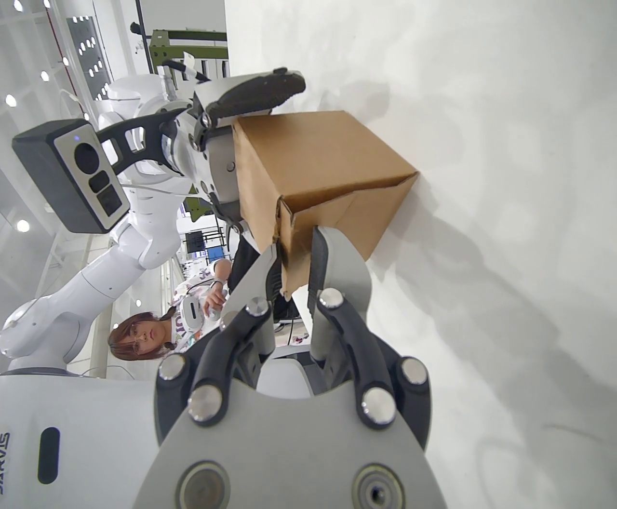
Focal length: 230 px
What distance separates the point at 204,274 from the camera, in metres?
1.082 m
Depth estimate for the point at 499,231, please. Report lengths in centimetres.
9.2 cm
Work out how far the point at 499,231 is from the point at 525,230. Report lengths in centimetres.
1.0 cm
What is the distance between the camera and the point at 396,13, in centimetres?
11.0 cm
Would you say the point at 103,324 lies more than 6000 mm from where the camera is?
nope
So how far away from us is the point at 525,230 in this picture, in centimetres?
8.3 cm
